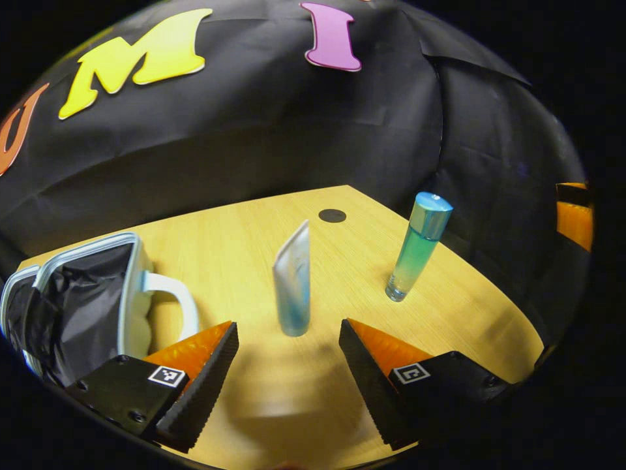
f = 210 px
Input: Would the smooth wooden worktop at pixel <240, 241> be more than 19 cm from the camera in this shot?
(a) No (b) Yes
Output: (b) Yes
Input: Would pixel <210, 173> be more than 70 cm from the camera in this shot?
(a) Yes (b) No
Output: (b) No
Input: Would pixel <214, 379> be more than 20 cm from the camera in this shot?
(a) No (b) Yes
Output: (a) No
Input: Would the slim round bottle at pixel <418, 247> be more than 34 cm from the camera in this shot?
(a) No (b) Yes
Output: (a) No
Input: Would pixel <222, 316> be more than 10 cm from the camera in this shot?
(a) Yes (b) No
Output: (a) Yes
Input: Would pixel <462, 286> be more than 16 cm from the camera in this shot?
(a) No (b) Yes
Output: (b) Yes
